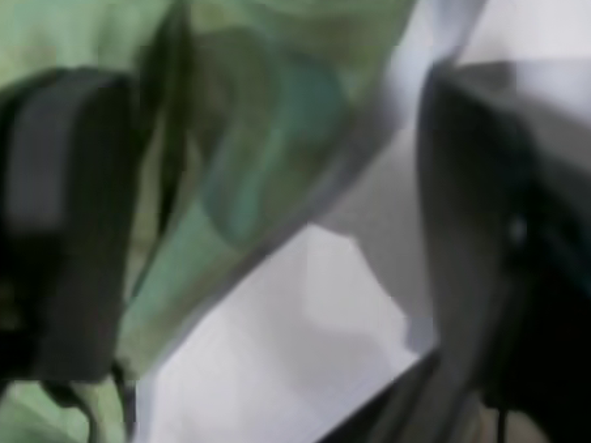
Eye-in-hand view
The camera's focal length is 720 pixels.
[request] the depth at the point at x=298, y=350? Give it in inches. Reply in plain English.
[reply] The point at x=298, y=350 sits about 6 inches away.
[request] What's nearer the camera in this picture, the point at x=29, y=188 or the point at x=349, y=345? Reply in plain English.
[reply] Pretty sure it's the point at x=29, y=188.
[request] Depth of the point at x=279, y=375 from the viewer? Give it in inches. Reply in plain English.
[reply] Approximately 7 inches.
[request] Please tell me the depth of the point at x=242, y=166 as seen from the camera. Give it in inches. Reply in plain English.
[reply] 5 inches from the camera.
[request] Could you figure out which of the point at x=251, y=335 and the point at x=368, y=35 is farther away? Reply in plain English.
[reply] The point at x=251, y=335 is further away.
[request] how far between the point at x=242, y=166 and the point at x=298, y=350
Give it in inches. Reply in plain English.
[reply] About 2 inches, straight-line.
